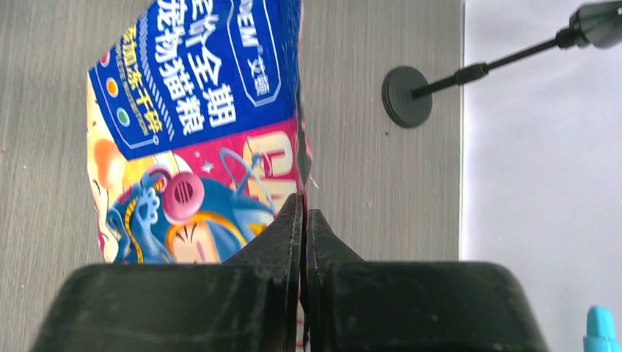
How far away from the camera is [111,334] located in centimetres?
3.0

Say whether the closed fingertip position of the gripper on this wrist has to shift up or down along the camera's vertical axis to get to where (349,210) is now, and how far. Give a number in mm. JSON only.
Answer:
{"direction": "down", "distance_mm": 35}

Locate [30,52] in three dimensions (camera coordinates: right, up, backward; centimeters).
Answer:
(-28.6, 12.6, -31.8)

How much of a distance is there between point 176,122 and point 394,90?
426 millimetres

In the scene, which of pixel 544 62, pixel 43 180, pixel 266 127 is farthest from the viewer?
pixel 544 62

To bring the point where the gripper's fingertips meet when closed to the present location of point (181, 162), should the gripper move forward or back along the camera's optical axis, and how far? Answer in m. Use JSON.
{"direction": "forward", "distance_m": 0.047}

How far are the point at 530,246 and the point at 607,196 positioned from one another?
131mm

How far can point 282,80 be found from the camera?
152 mm

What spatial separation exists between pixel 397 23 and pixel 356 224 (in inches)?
14.54

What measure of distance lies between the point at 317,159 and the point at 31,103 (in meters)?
0.334

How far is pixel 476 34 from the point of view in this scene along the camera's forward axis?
65.5 cm

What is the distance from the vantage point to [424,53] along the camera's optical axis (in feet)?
1.965

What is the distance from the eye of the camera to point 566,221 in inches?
19.31

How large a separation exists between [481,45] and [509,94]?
0.132 m

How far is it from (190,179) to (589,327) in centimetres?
46.1

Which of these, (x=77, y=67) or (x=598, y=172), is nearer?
(x=77, y=67)

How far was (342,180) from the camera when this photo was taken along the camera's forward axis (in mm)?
492

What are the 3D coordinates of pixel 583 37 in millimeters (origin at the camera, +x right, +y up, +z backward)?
(265, 136, -308)

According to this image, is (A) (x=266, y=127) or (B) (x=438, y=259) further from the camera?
(B) (x=438, y=259)

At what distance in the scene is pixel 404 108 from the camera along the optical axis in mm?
543

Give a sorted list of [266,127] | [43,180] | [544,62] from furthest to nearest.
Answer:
[544,62], [43,180], [266,127]

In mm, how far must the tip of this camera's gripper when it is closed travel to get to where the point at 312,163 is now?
321

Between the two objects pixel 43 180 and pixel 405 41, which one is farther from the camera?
pixel 405 41

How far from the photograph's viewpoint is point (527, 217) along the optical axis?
538mm

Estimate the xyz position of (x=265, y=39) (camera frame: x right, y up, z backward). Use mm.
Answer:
(-22, 65, -151)

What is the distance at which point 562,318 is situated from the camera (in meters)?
0.483

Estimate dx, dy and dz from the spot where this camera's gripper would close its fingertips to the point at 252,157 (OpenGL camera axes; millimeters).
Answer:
(-29, 27, -19)
